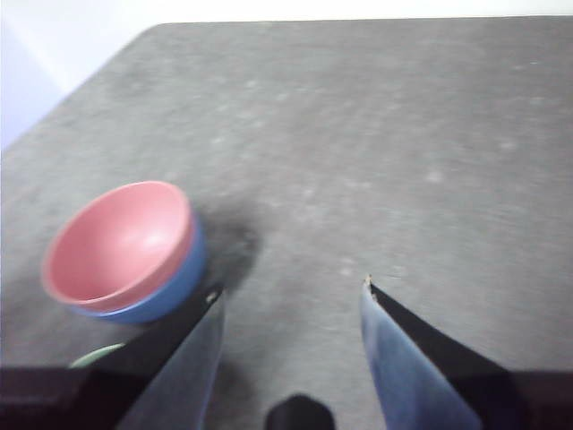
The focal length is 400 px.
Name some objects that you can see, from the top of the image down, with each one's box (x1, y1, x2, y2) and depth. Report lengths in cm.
- pink bowl: [42, 181, 194, 312], 46.4 cm
- blue bowl: [70, 217, 206, 323], 37.2 cm

